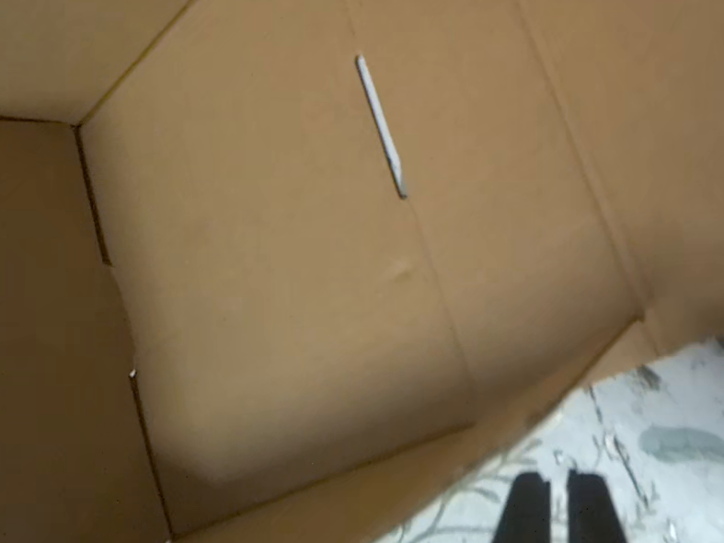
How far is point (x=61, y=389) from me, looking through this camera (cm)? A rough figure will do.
about 25 centimetres
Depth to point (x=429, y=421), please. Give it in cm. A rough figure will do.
about 16 centimetres
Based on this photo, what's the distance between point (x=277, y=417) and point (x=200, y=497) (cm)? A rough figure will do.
about 5 centimetres
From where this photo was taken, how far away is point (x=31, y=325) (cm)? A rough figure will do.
about 25 centimetres
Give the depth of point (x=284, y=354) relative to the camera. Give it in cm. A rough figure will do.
about 20 centimetres
